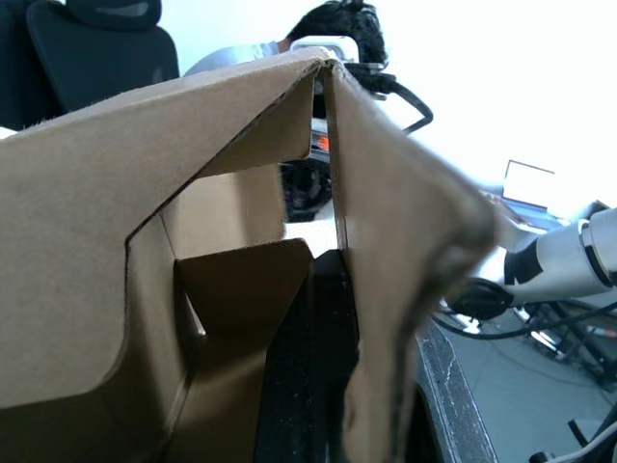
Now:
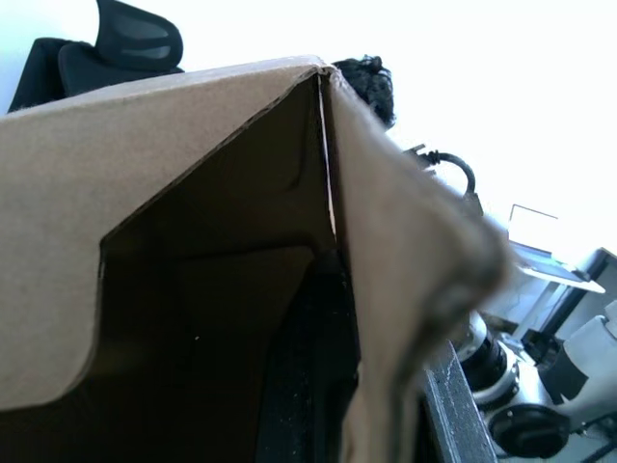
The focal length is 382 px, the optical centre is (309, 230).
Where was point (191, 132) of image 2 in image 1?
moved
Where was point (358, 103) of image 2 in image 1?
moved
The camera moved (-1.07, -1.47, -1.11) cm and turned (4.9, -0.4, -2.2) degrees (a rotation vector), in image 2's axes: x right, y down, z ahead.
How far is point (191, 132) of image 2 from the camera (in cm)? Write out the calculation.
In image 1: it moved, so can't triangulate
Estimated depth ≈ 5.3 cm
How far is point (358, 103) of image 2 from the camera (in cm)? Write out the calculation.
In image 1: it moved, so can't triangulate
Estimated depth ≈ 6.5 cm
